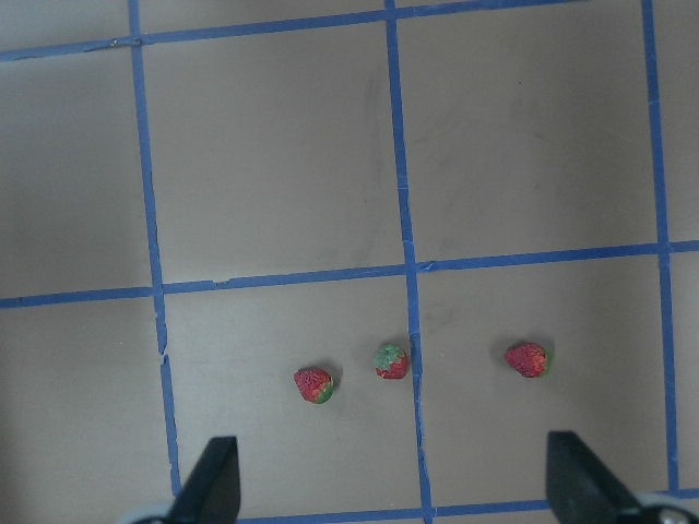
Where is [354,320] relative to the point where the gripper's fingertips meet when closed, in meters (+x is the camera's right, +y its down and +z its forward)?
(-0.009, -0.003, 0.327)

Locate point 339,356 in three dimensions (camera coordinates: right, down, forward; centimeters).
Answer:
(-1.1, 8.9, 49.0)

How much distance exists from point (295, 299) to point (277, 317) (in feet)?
0.079

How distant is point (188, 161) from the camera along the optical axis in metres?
0.484

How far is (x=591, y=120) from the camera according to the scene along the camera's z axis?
1.544ft

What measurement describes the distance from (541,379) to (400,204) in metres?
0.215

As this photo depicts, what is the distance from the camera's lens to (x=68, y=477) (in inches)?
19.74

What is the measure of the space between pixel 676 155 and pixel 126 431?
58.9 cm

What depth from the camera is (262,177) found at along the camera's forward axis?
483mm

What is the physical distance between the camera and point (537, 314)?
0.482m

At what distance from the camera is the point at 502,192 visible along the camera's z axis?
477mm

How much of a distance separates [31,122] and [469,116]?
419 mm

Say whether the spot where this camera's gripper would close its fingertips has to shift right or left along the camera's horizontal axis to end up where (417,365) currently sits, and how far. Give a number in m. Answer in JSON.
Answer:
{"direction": "right", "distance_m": 0.052}

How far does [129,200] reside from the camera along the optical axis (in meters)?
0.487

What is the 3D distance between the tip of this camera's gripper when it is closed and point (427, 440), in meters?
0.354

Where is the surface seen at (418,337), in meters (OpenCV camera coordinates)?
(0.065, 0.071, 0.486)

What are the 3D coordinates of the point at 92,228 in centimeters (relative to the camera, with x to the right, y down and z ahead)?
(-25.0, -3.4, 49.0)

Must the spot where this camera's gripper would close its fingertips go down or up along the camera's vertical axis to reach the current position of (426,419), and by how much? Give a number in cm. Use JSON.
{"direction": "down", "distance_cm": 9.3}

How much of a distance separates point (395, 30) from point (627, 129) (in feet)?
0.769

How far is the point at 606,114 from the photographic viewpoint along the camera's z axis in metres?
0.470

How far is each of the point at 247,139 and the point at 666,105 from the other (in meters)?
0.392

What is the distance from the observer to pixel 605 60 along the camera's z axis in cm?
46.7
